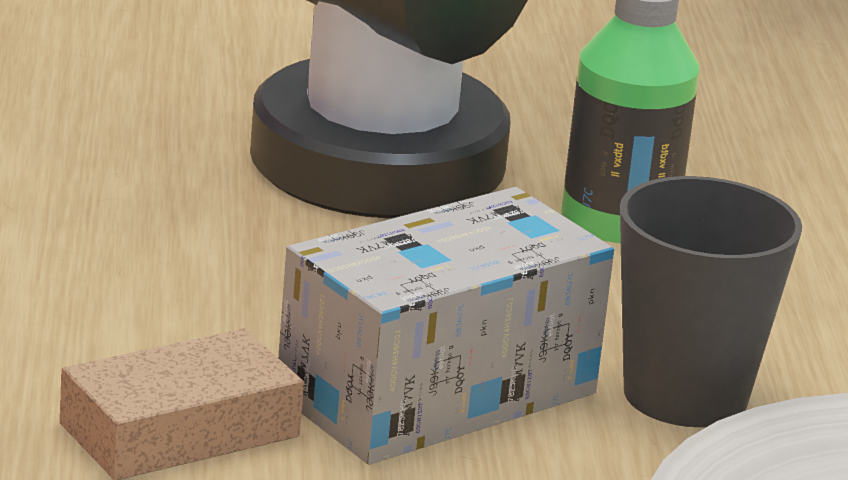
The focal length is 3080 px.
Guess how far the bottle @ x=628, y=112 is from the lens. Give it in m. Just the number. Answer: 1.47
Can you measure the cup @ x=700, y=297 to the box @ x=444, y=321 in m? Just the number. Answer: 0.11
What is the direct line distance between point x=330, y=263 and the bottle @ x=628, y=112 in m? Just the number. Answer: 0.23
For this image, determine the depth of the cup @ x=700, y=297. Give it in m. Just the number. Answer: 1.31
